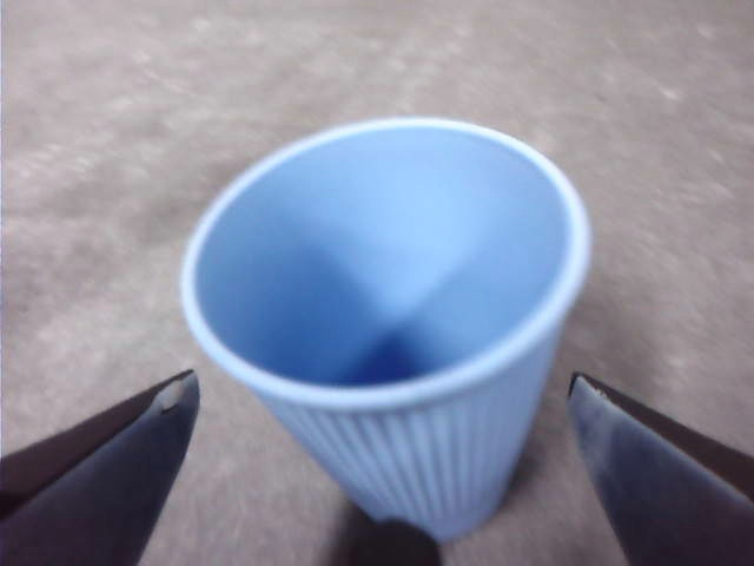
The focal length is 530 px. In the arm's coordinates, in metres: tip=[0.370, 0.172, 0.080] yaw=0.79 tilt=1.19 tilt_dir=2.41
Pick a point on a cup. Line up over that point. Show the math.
Cup: pixel (383, 277)
Going straight down, the gripper lands at: (404, 499)
Error right in the picture: about -0.001 m
Error up in the picture: about 0.035 m
Picture right, in the arm's axes = (cos(yaw), sin(yaw)) = (cos(0.79), sin(0.79)) = (0.704, 0.710)
Picture up, in the arm's axes = (-sin(yaw), cos(yaw)) = (-0.710, 0.704)
Move = error right * picture right + error up * picture up = -0.001 * (0.704, 0.710) + 0.035 * (-0.710, 0.704) = (-0.026, 0.024) m
Target = tip + move = (0.370, 0.172) + (-0.026, 0.024) = (0.344, 0.196) m
Length of the move = sqrt((-0.026)^2 + 0.024^2) = 0.035 m
Lined up already (within 0.02 m)? 0.035 >= 0.02, so no
